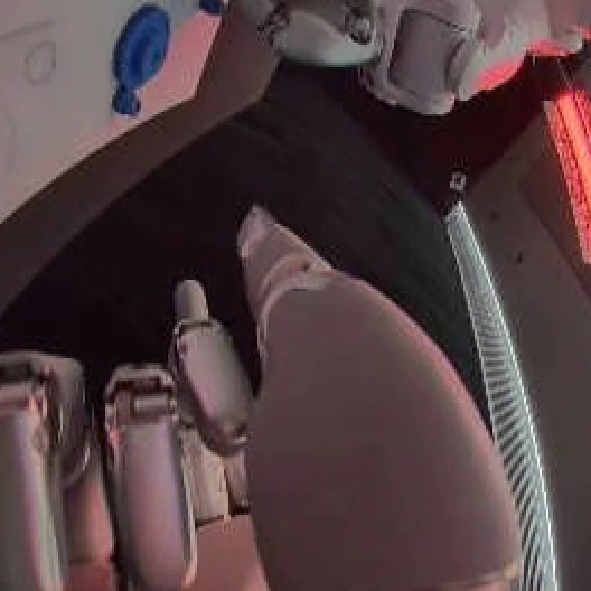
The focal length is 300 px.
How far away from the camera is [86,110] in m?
0.192

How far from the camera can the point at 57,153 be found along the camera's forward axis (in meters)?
0.183

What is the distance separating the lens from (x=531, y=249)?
1669 mm

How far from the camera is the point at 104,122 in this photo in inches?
8.77

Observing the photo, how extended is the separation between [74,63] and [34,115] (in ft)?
0.130

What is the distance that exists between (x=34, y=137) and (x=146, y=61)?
0.102m

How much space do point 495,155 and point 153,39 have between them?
10.380 feet

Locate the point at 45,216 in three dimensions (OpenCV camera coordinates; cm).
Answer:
(-22.0, -6.3, 21.0)

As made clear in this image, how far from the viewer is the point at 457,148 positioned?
2.513 m

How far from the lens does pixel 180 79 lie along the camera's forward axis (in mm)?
316

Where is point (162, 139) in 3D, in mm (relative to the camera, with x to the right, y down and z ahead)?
(-179, -174, 372)

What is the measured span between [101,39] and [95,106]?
0.050 metres

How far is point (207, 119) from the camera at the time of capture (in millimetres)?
484

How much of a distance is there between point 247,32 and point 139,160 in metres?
0.238

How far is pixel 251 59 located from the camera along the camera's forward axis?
1.667 feet

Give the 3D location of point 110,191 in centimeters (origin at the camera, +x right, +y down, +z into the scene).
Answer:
(-21.5, -10.3, 31.0)

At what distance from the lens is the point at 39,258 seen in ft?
0.739
